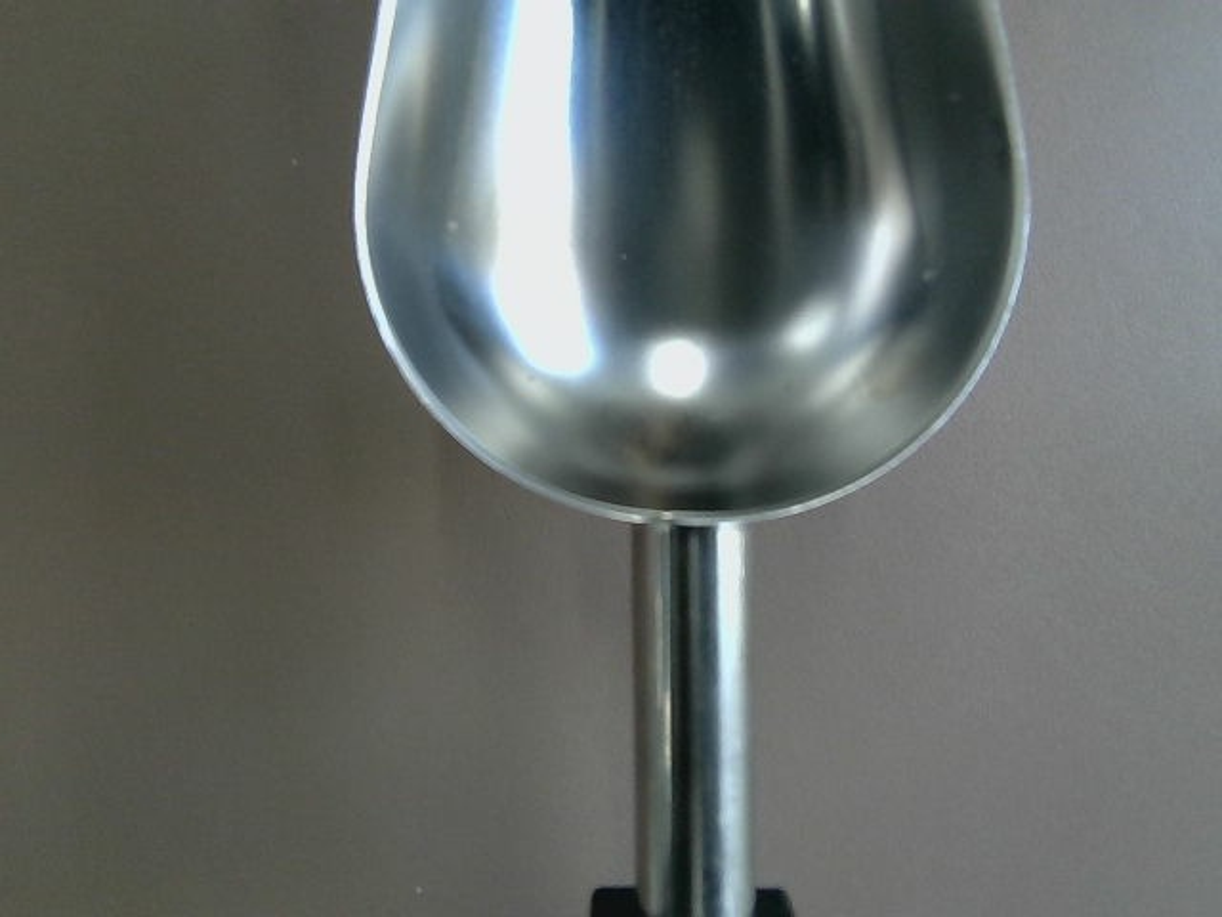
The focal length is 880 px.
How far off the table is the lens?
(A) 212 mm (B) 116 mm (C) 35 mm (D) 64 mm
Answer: (A)
